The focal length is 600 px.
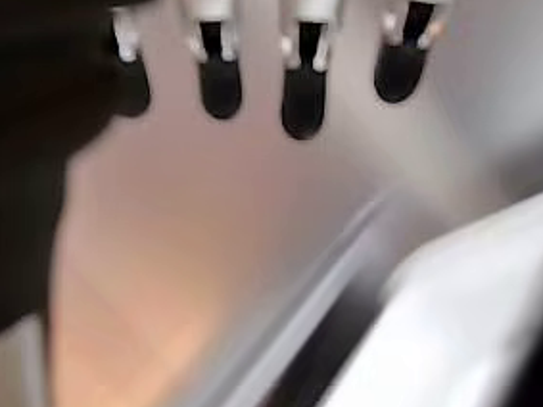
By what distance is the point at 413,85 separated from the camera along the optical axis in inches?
6.83

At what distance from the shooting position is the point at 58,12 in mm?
51

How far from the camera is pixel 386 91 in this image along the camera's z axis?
17.1cm

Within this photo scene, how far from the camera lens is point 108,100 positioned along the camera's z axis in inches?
2.21

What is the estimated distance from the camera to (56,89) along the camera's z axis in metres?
0.05

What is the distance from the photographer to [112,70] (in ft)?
0.18

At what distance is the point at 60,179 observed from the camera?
60 mm

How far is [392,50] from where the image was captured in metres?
0.15

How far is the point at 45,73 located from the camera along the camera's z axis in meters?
0.05
